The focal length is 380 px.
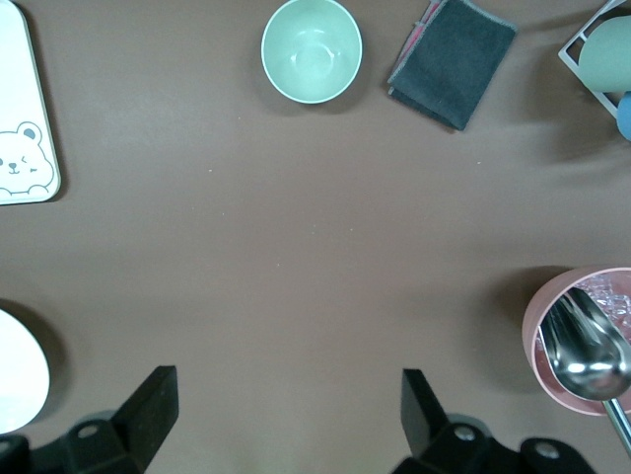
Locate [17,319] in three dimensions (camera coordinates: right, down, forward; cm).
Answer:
(-45.2, 12.2, 56.8)

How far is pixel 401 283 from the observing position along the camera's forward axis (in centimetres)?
55.1

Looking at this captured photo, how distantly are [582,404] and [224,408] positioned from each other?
0.505 meters

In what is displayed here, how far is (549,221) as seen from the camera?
1.718 ft

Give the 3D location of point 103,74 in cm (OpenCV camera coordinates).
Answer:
(-29.2, -22.3, 51.4)

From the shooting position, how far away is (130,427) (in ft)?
0.371

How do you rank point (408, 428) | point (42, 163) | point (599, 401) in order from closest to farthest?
point (408, 428) < point (599, 401) < point (42, 163)

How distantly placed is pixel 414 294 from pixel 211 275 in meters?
0.298

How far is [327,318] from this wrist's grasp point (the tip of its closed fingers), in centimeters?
40.8

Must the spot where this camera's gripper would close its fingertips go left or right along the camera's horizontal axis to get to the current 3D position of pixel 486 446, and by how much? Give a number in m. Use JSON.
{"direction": "right", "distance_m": 0.055}

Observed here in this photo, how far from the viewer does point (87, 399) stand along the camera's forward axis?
0.615m

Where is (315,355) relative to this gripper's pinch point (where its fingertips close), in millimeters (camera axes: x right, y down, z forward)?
(6, 117, 415)

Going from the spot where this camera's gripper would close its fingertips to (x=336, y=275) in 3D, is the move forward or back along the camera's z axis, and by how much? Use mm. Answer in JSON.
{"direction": "forward", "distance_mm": 389}

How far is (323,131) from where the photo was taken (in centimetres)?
51.5

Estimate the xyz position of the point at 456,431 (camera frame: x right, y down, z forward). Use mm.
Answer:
(39, 53, 105)

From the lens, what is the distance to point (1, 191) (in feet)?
1.810

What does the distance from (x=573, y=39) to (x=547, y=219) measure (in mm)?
228

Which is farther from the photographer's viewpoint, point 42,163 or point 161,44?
point 42,163

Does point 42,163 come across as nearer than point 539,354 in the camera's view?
No

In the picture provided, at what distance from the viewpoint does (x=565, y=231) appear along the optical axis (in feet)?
1.722

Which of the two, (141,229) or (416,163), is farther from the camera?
(141,229)

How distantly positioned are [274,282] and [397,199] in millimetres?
213

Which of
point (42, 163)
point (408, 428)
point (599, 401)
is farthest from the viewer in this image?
point (42, 163)

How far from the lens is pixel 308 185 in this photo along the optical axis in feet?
1.739

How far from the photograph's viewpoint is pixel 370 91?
502mm

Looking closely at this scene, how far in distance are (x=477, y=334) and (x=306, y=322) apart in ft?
0.832

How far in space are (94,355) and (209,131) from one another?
39.8 centimetres
